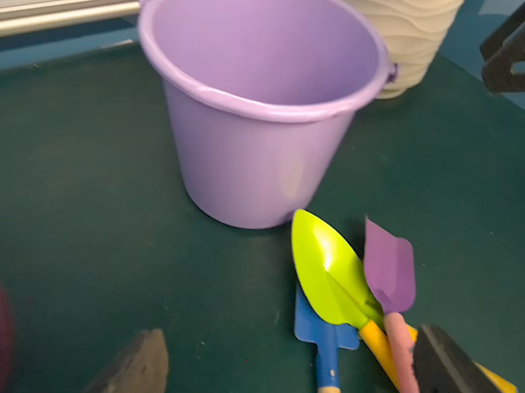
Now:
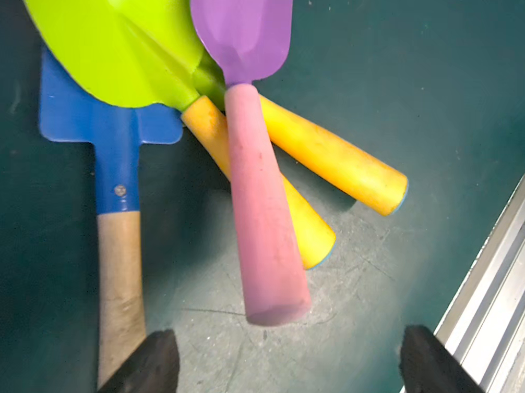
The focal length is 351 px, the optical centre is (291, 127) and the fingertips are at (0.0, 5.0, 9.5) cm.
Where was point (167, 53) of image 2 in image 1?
[350, 295]
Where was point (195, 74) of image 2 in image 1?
[363, 307]
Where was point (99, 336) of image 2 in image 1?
out of view
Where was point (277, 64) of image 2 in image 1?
[410, 302]
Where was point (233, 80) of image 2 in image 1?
[388, 310]
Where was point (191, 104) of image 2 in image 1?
[365, 324]
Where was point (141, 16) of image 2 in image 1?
[336, 275]
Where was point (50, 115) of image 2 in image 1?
[295, 326]
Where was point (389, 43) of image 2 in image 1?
[484, 291]
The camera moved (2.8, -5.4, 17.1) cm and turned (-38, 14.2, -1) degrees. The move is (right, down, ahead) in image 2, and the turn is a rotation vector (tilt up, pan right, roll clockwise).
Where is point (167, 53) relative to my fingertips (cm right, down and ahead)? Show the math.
Same point in image 1: (350, 295)
Lens distortion: small
With the camera's turn undone = (350, 295) rotated by (38, -14.2, 1) degrees = (257, 48)
Disparity in x = 257 − 167 = 90 px
Pixels from centre = 257 − 291 = -34 px
Depth = (focal length × move right − pixels from centre × move ahead) ÷ disparity = (351 × 2.8 − (-34) × 17.1) ÷ 90 = (982.8 − (-581.4)) ÷ 90 = 1564.2 ÷ 90 = 17.4 cm
Right of the camera ≈ -6.1 cm
Down from the camera ≈ -3.4 cm
From the fingertips = (right, down, depth) − fingertips = (-6.1, -3.4, 17.4) − (0.0, 5.0, 9.5) = (-6.1, -8.4, 7.9) cm
Between the fingers? no
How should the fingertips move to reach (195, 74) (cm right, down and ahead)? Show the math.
Same point in image 1: (363, 307)
Lens distortion: small
With the camera's turn undone = (363, 307) rotated by (38, -14.2, 1) degrees = (269, 58)
Disparity in x = 269 − 195 = 74 px
Pixels from centre = 269 − 291 = -22 px
Depth = (focal length × move right − pixels from centre × move ahead) ÷ disparity = (351 × 2.8 − (-22) × 17.1) ÷ 74 = (982.8 − (-376.2)) ÷ 74 = 1359 ÷ 74 = 18.4 cm
Right of the camera ≈ -5.0 cm
Down from the camera ≈ -2.6 cm
From the fingertips = (right, down, depth) − fingertips = (-5.0, -2.6, 18.4) − (0.0, 5.0, 9.5) = (-5.0, -7.6, 8.9) cm
Between the fingers? no
